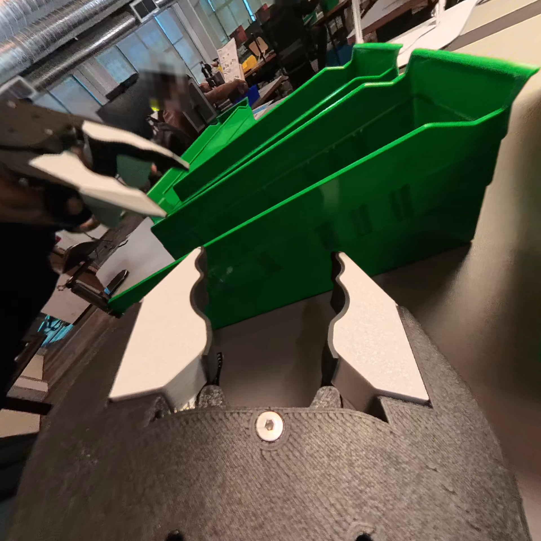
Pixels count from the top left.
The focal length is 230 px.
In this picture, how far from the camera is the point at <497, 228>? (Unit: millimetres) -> 156 millimetres
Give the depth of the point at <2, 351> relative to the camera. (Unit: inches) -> 10.8 inches
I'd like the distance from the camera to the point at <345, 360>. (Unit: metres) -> 0.069 metres
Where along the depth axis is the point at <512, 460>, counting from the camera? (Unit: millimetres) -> 99 millimetres
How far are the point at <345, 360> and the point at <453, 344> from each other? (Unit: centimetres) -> 10.7 centimetres
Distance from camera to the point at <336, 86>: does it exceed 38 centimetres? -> no
